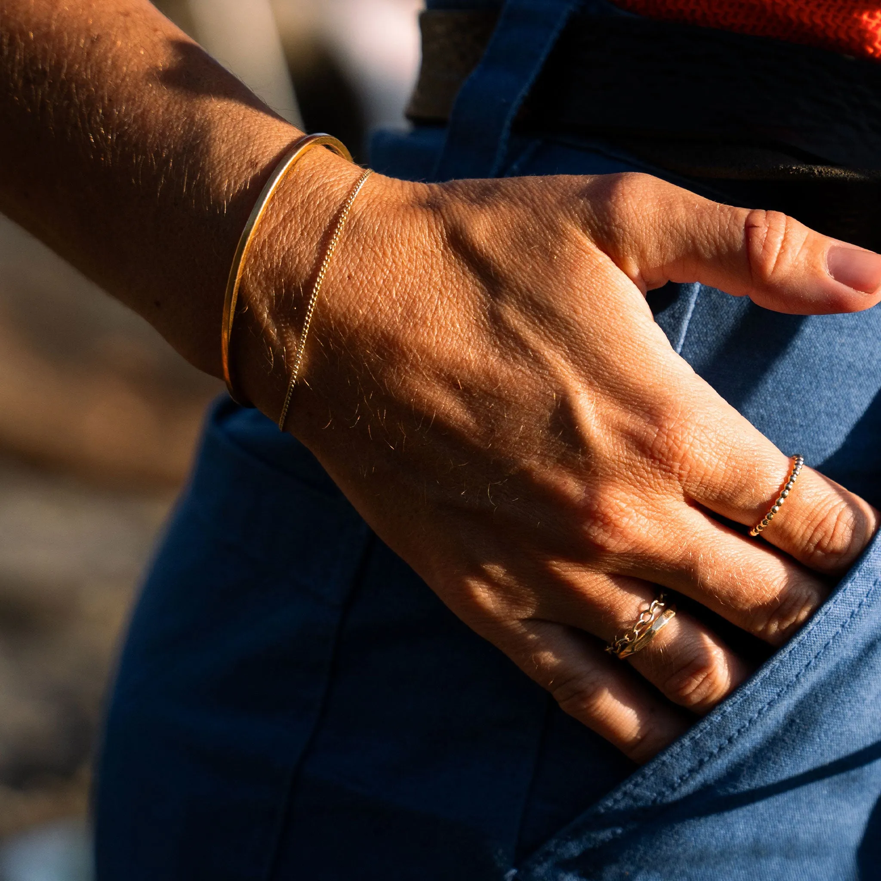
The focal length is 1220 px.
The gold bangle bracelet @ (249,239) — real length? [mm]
About 60 mm.

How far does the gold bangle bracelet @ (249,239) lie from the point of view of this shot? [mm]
About 266 mm.

